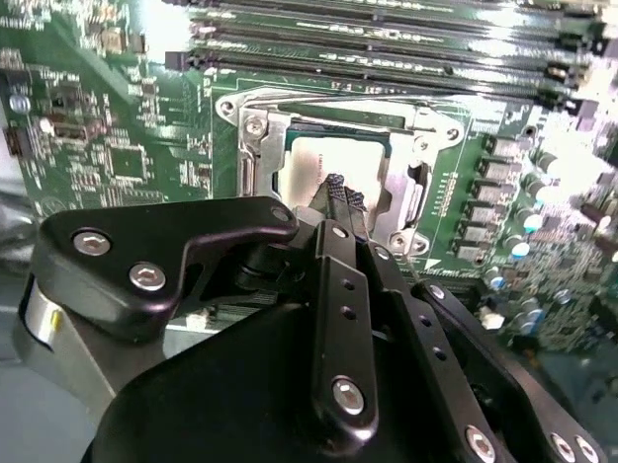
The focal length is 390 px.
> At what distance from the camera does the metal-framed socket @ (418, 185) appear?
around 17.3 centimetres
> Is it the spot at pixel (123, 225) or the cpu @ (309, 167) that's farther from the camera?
the cpu @ (309, 167)
